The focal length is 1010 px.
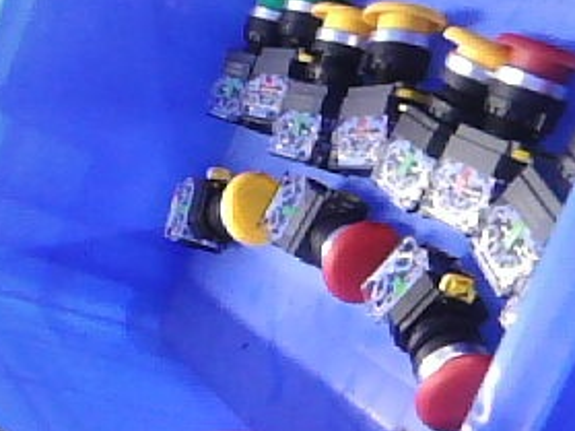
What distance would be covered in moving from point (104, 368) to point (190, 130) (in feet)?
0.473

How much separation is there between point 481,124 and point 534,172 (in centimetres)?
4.1

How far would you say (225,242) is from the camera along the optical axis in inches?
20.83

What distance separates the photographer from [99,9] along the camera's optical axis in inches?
20.82

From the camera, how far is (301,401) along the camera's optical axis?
1.482 feet

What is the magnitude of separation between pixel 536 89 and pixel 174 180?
9.67 inches

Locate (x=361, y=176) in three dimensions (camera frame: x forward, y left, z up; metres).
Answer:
(0.452, -0.033, 0.017)

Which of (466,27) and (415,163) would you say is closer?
(415,163)

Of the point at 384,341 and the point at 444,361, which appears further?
the point at 384,341

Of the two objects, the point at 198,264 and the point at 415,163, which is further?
the point at 198,264

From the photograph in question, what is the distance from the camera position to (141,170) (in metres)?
0.554

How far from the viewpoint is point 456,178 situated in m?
0.381

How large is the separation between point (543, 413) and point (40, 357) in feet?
1.141

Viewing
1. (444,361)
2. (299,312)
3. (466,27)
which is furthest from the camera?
(299,312)

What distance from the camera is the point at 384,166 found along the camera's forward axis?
16.63 inches

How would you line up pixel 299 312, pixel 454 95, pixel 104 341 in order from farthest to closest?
pixel 104 341
pixel 299 312
pixel 454 95

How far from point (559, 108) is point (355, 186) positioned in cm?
11.3

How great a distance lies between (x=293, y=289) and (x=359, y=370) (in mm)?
68

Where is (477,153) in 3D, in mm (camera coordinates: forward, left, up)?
(375, -69, 22)

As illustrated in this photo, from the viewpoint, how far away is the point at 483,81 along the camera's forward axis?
0.387m

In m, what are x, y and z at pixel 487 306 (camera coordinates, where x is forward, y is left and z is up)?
(0.377, -0.074, -0.034)

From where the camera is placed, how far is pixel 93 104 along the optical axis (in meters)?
0.537

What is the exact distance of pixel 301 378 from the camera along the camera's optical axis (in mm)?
456
